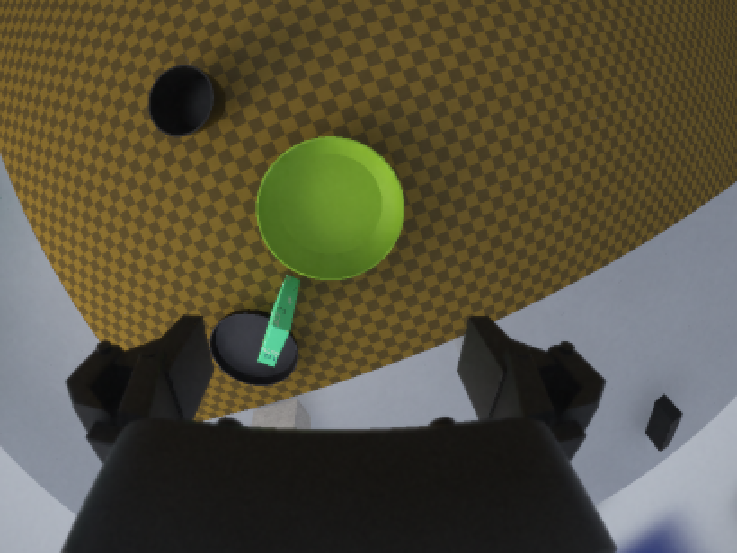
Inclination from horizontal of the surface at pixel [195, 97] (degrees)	0°
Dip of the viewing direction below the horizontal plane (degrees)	65°
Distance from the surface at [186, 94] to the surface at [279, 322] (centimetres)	21.0 cm
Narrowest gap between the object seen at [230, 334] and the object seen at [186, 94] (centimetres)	17.2 cm
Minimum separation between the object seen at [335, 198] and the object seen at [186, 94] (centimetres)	6.0 cm
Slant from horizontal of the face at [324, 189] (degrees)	0°
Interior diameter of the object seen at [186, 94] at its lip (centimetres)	5.3 cm
